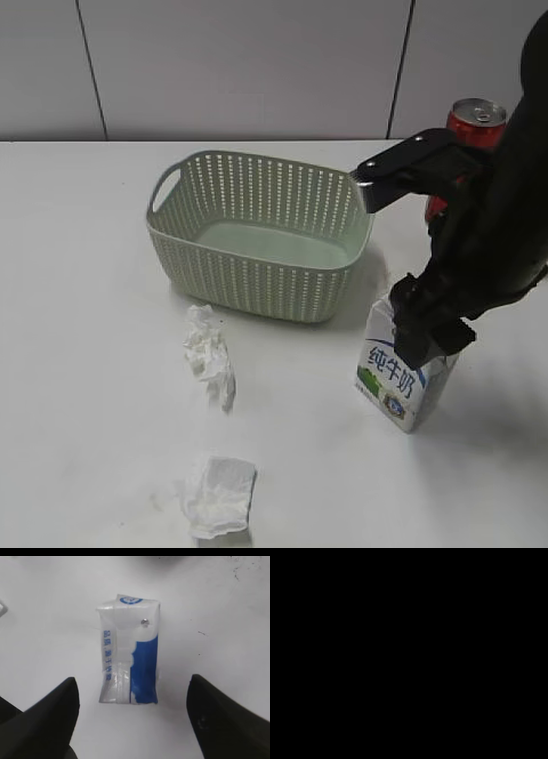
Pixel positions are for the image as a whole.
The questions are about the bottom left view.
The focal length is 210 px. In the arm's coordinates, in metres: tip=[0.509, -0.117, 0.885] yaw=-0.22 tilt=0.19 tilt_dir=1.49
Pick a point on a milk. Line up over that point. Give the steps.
Milk: at (128, 651)
Going straight down, the gripper lands at: (134, 693)
Gap right in the image: about -0.003 m
Gap up in the image: about 0.025 m
Image right, in the arm's axes = (cos(yaw), sin(yaw)) = (cos(-0.22), sin(-0.22)) = (0.976, -0.218)
Image up, in the arm's axes = (-sin(yaw), cos(yaw)) = (0.218, 0.976)
Move = gap right * image right + gap up * image up = -0.003 * (0.976, -0.218) + 0.025 * (0.218, 0.976) = (0.003, 0.025) m
Goal = tip + move = (0.509, -0.117) + (0.003, 0.025) = (0.512, -0.092) m
Length of the move = sqrt(0.003^2 + 0.025^2) = 0.025 m
Lined up already (within 0.02 m)? 0.025 >= 0.02, so no
